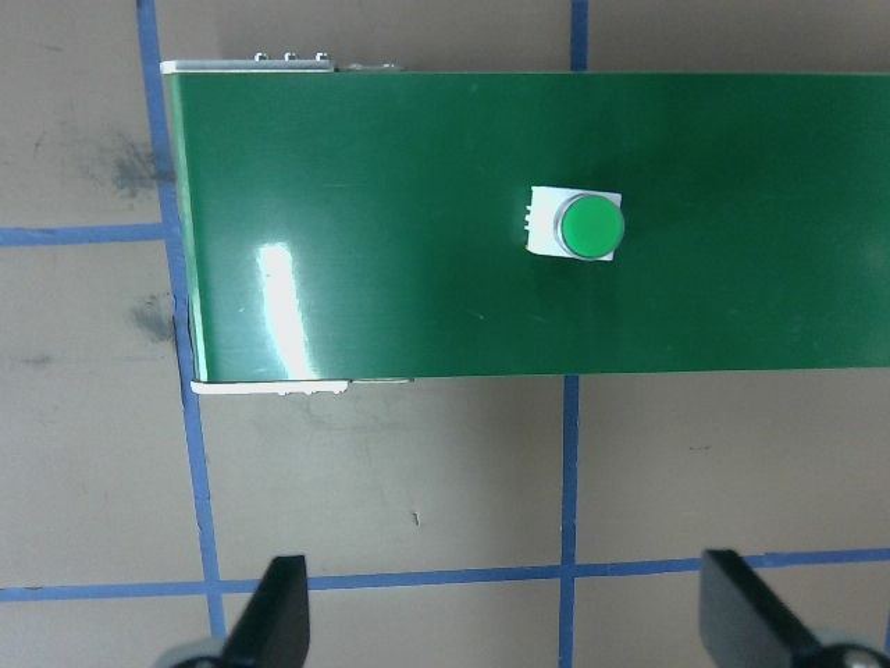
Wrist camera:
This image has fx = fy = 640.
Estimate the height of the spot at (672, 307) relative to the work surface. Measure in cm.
It's 6.8 centimeters up.

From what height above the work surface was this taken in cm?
It's 39.5 centimeters up.

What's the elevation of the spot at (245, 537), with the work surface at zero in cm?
It's 0.0 centimeters up.

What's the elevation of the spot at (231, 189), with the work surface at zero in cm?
Its height is 6.7 centimeters.

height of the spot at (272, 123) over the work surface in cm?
It's 6.8 centimeters up.

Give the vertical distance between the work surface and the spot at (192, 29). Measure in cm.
It's 0.0 centimeters up.

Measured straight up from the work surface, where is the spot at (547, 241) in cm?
It's 7.6 centimeters up.

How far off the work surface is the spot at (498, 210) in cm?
It's 6.7 centimeters up.

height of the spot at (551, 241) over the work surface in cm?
It's 7.7 centimeters up.

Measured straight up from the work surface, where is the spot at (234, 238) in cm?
Its height is 6.6 centimeters.

